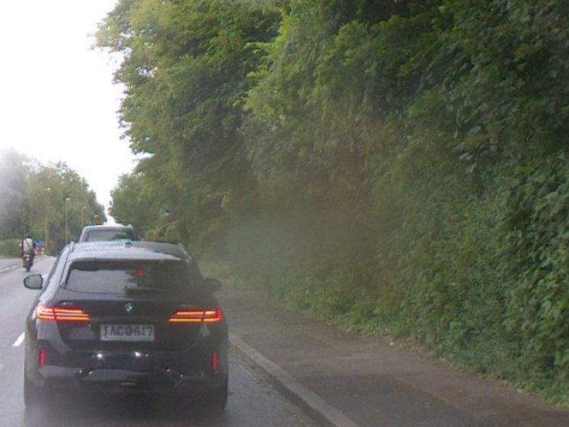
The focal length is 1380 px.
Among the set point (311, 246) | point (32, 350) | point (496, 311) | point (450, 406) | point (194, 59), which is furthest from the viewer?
point (194, 59)

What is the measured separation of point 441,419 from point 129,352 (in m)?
2.60

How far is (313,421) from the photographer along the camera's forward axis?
11.9 meters

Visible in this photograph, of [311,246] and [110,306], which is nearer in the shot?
[110,306]

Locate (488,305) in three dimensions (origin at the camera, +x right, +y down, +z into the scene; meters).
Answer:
(1.99, 0.87, 13.87)

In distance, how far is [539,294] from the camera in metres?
12.6

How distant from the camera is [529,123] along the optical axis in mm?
11569

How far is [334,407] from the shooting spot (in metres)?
12.5

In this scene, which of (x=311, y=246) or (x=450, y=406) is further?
(x=311, y=246)

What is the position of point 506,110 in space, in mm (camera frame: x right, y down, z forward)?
(1840, -822, 11895)

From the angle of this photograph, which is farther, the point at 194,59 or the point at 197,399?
the point at 194,59

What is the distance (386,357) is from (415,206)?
1.82m

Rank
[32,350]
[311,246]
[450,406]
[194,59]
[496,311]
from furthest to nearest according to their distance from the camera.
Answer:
[194,59] > [311,246] > [496,311] > [450,406] > [32,350]

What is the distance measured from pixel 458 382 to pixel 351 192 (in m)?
8.20

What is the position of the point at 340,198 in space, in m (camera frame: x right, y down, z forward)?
(0.88, -0.24, 22.52)

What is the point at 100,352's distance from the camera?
37.7 feet

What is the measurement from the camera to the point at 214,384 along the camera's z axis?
38.3ft

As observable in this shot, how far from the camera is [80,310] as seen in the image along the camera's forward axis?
11.5 meters

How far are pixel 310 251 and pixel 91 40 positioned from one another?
35.6 metres

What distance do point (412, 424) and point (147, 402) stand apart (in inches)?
86.2

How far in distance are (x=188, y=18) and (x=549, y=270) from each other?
68.3 ft

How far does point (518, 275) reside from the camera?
13219mm

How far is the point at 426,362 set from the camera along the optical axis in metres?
16.2
